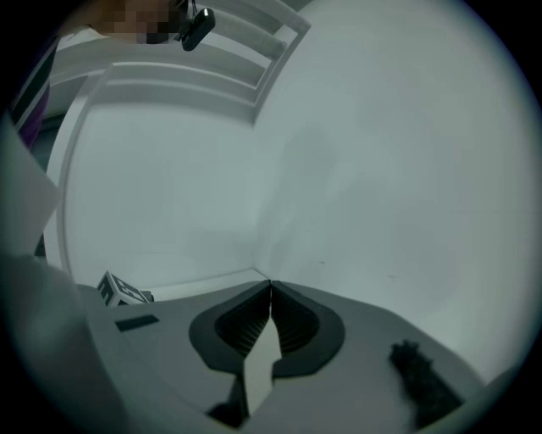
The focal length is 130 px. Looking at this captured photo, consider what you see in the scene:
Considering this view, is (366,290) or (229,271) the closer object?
(366,290)

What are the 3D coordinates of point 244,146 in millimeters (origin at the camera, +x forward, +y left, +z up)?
(667, 158, 401)

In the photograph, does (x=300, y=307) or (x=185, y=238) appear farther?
(x=185, y=238)

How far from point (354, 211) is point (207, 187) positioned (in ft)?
1.924

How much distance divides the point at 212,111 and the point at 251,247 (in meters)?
0.791

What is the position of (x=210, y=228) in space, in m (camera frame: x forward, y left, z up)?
(0.566, 0.290, -0.056)

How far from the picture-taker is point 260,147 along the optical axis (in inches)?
24.07

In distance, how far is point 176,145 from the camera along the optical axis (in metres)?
0.457

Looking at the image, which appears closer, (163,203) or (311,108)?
(311,108)

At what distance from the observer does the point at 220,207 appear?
1.955ft

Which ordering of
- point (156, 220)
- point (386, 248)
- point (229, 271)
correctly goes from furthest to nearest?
point (229, 271) > point (156, 220) > point (386, 248)

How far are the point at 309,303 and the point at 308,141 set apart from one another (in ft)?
1.408

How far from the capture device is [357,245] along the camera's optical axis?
0.260 metres

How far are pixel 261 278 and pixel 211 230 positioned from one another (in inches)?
13.49

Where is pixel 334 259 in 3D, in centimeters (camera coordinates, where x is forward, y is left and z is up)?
(30.8, -16.6, -11.4)

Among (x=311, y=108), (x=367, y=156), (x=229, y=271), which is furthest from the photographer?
(x=229, y=271)

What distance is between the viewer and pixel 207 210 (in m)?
0.557

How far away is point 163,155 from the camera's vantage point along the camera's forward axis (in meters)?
0.428

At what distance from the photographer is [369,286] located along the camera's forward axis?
0.229 metres

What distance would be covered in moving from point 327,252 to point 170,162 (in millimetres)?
694

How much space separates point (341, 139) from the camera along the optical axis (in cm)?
27.8

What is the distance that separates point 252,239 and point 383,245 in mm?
583

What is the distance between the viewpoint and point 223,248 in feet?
1.987
